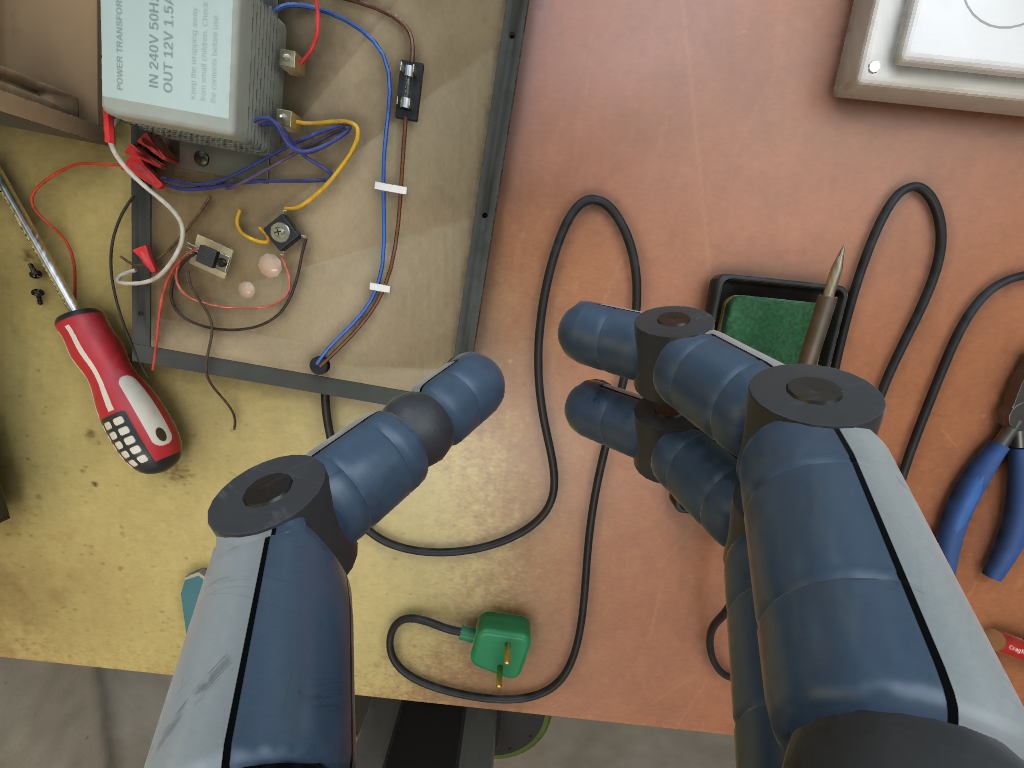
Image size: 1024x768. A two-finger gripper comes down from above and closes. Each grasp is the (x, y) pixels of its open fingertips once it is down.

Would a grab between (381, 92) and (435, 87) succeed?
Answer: Yes

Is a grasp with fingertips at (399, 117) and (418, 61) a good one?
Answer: No

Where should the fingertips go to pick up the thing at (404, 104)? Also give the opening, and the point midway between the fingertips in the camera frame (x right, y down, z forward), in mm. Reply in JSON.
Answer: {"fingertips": [[379, 89], [437, 98]], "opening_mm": 31, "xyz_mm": [-55, -154, 251]}

